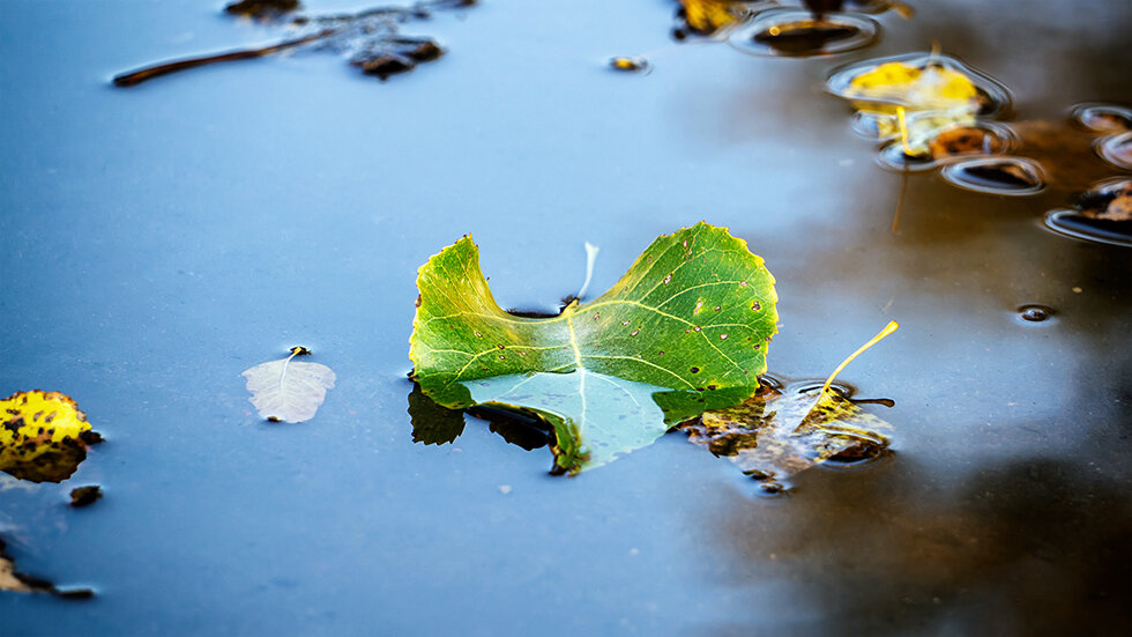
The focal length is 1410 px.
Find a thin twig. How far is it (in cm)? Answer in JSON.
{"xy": [214, 59], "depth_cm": 40.4}
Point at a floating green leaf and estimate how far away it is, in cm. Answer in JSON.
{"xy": [600, 341], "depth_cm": 30.7}
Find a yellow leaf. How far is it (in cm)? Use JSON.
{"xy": [913, 88], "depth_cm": 40.8}
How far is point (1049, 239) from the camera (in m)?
0.347
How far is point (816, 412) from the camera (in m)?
0.298
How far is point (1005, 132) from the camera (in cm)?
38.9
